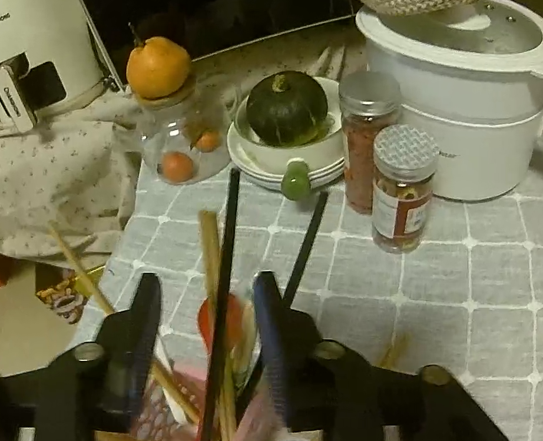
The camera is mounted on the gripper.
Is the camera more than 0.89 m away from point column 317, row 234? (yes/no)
No

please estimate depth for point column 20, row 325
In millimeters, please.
736

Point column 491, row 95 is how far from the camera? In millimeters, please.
262

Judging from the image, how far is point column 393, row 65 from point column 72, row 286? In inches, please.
26.9

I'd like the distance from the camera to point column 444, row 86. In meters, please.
0.276

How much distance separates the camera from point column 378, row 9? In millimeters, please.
313

